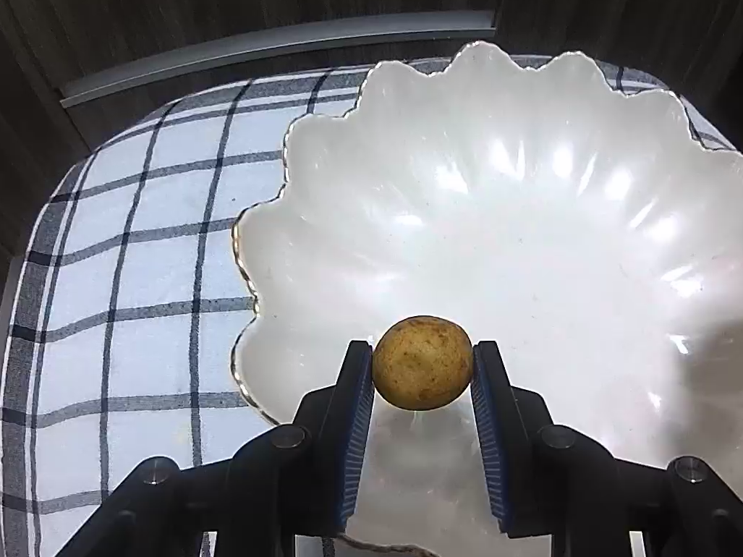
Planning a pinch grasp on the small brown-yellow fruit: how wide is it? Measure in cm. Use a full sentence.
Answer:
The span of the small brown-yellow fruit from edge to edge is 2.6 cm.
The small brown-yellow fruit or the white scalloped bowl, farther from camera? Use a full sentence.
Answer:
Seen from the camera, of the small brown-yellow fruit and the white scalloped bowl the further one is the white scalloped bowl.
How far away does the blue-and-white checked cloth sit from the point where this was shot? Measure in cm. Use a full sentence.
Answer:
Seen from the camera, the blue-and-white checked cloth lies at a depth of 24.1 cm.
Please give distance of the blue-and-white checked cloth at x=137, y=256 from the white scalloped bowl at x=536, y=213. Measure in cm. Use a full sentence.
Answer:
The distance of the blue-and-white checked cloth from the white scalloped bowl is about 25.3 cm.
